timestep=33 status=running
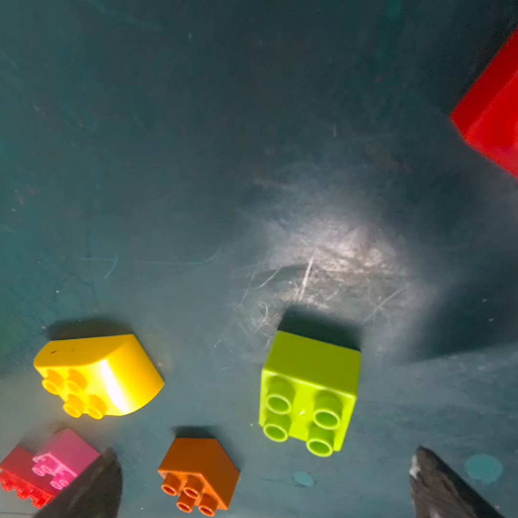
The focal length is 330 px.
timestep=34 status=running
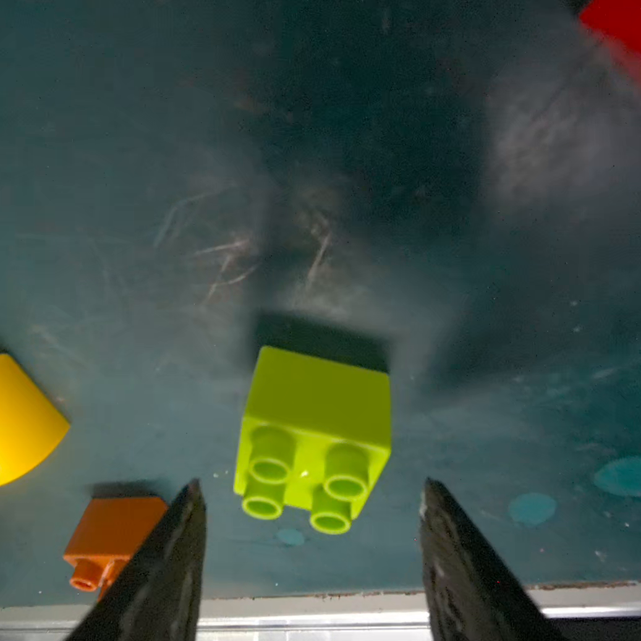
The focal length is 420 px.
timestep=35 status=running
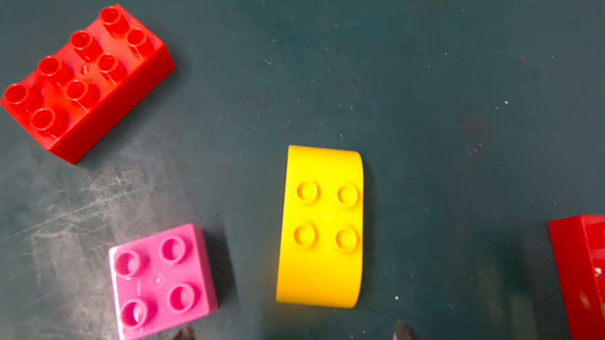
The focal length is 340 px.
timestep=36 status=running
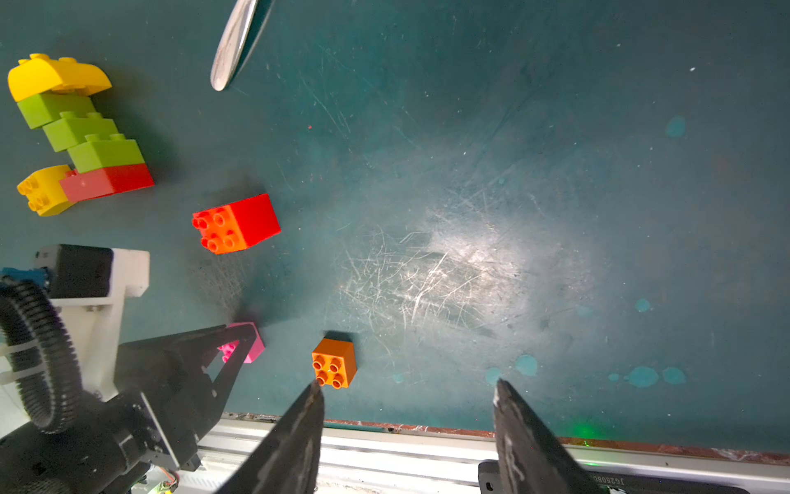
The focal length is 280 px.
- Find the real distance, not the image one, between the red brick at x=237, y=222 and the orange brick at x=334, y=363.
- 133 millimetres
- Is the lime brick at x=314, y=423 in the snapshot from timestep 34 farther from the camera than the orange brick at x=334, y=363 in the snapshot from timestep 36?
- no
